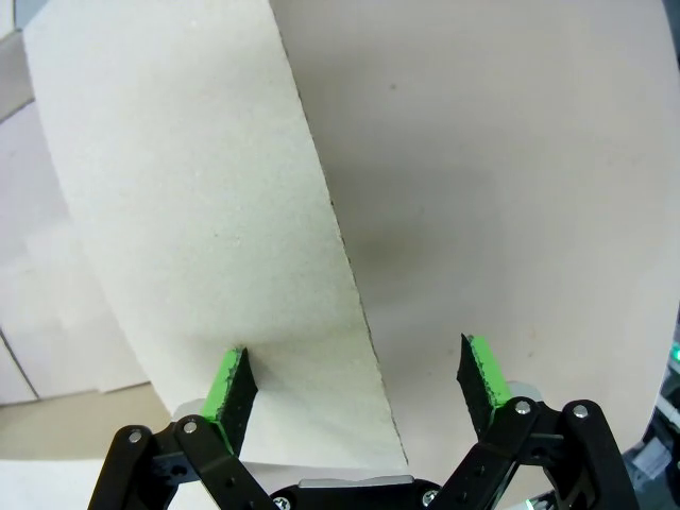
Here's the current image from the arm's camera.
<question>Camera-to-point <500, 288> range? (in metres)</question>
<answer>0.287</answer>
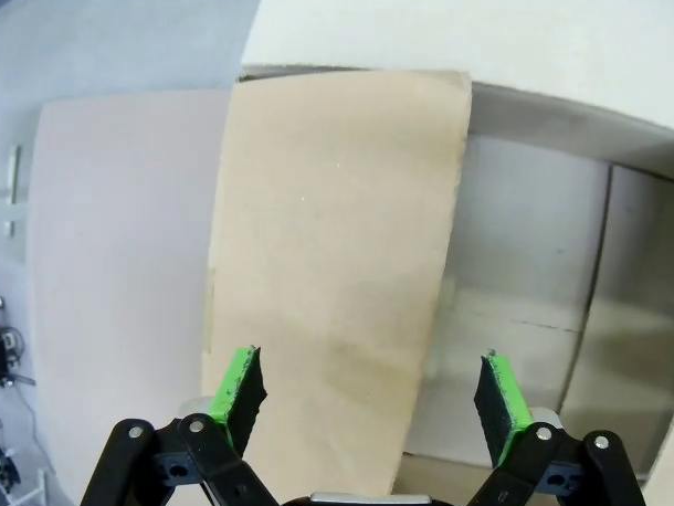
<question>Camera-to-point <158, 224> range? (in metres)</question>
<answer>0.336</answer>
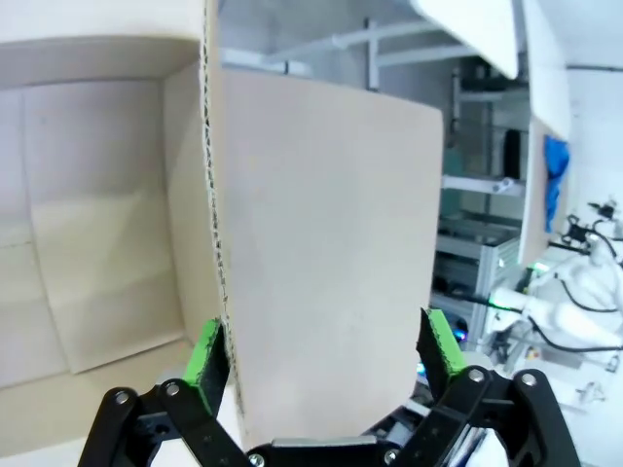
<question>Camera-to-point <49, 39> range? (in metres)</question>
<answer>0.122</answer>
